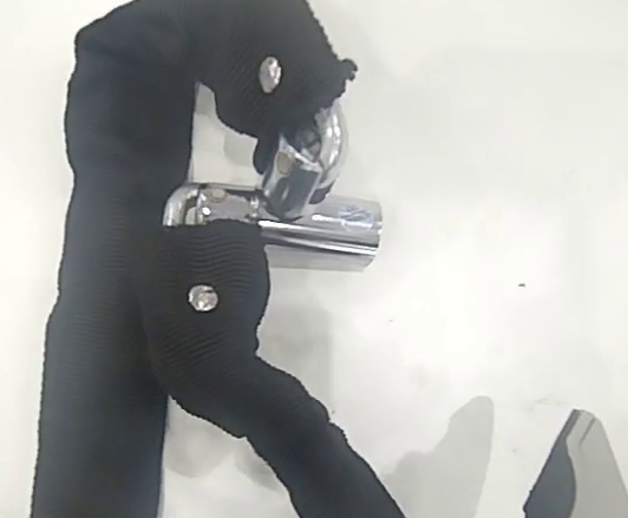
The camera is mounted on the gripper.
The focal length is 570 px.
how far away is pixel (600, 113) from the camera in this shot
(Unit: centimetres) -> About 17.9 centimetres from the camera.
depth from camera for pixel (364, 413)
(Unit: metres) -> Close to 0.169 metres.
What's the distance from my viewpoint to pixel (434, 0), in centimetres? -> Around 18.8 centimetres.
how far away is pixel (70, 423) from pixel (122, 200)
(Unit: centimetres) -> ~6.6 centimetres
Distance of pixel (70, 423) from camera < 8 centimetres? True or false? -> false
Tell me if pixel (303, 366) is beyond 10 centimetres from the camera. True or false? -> true
